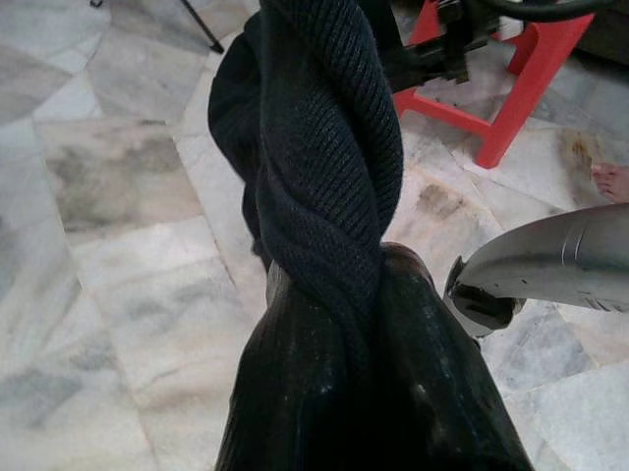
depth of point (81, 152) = 0.955 m.
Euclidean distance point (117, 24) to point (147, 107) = 0.306 m.
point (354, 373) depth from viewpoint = 0.060 m.
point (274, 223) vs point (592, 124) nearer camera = Point (274, 223).
